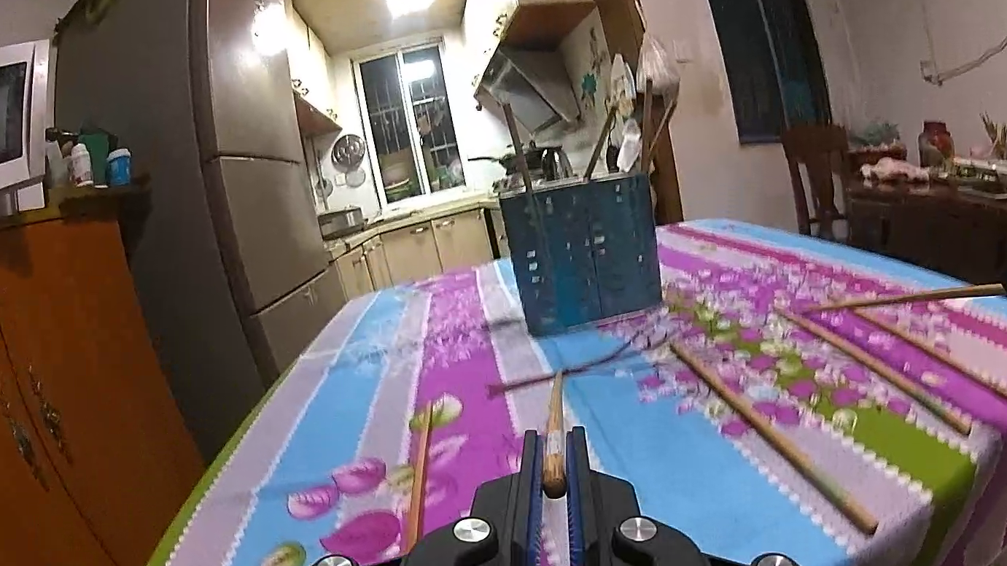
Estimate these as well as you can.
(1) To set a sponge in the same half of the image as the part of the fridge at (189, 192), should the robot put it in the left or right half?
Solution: left
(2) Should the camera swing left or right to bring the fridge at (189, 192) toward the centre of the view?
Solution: left
